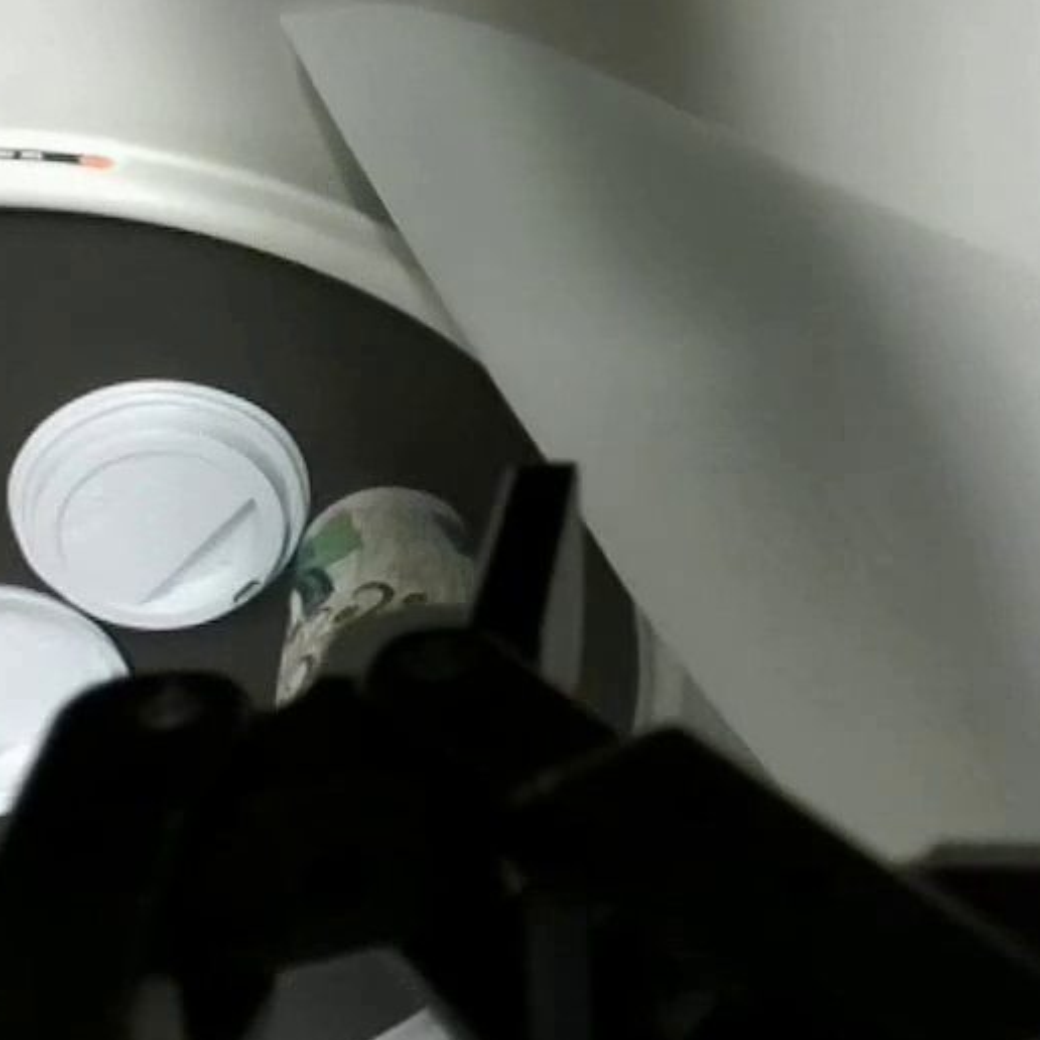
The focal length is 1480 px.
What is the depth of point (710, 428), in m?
0.407
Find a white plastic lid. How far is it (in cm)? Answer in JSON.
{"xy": [160, 474], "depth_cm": 46.5}
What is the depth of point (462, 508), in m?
0.519
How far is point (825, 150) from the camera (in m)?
0.500
